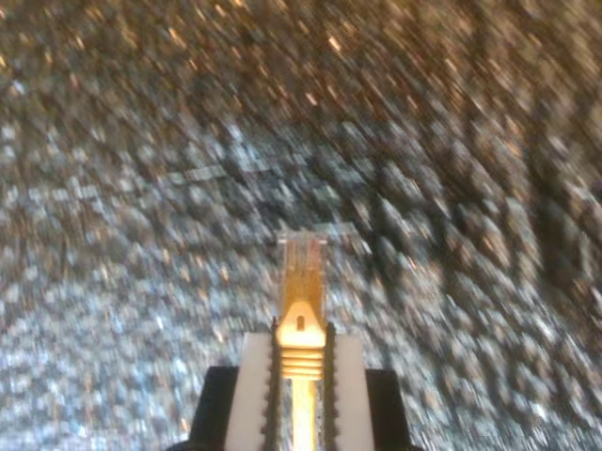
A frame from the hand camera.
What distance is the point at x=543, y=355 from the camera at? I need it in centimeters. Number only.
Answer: 19.8
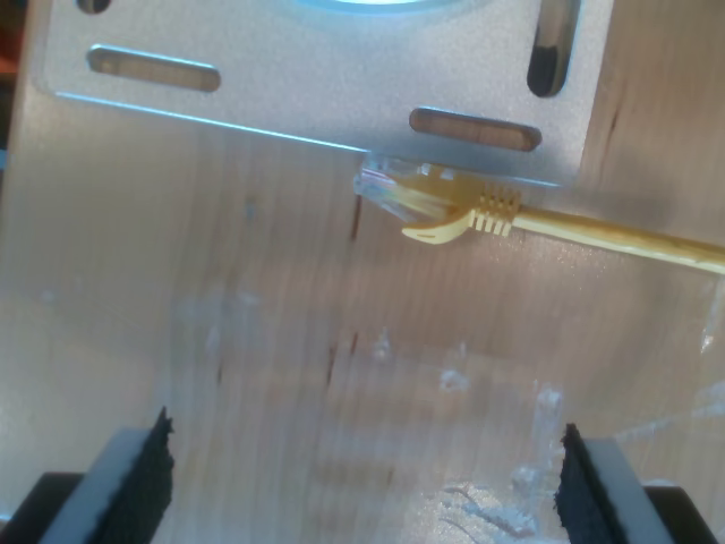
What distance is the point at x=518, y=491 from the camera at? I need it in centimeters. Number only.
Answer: 17.6
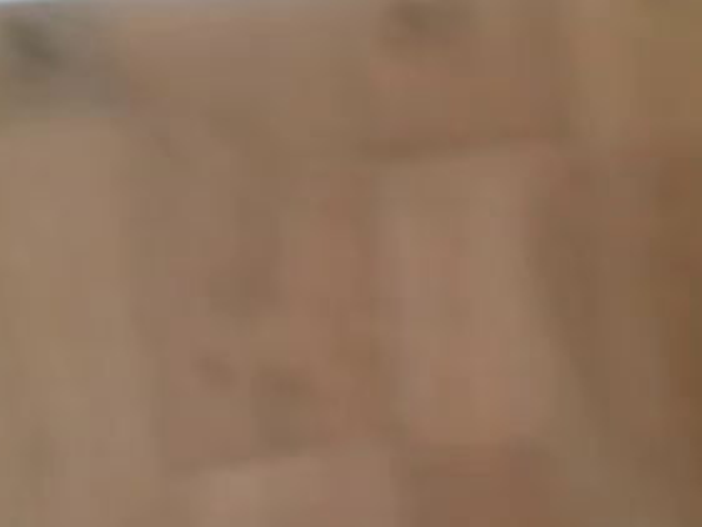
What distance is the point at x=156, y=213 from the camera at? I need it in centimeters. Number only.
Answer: 35.3
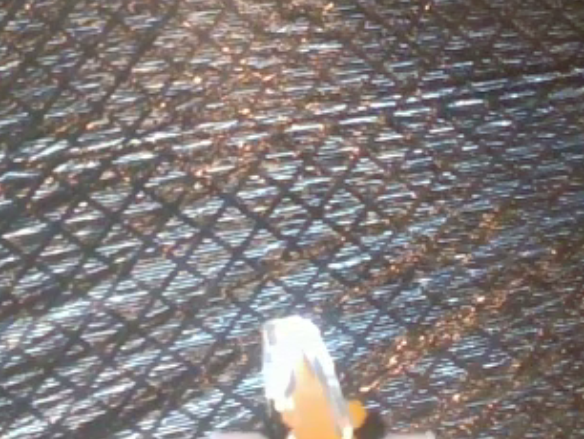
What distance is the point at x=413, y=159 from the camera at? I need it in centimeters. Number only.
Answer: 26.9
